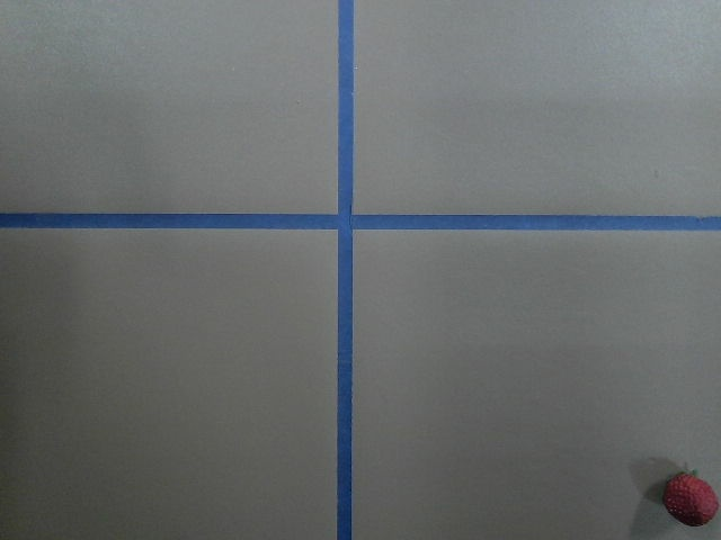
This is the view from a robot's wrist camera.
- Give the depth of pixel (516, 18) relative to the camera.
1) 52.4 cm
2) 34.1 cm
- 2) 34.1 cm
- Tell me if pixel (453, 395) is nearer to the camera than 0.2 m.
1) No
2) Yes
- 1) No
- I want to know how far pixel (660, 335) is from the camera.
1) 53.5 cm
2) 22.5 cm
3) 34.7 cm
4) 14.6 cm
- 3) 34.7 cm
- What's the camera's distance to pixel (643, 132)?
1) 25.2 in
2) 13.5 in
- 2) 13.5 in
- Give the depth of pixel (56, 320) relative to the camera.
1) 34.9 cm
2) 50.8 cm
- 1) 34.9 cm
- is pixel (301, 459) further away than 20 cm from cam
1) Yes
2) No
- 1) Yes
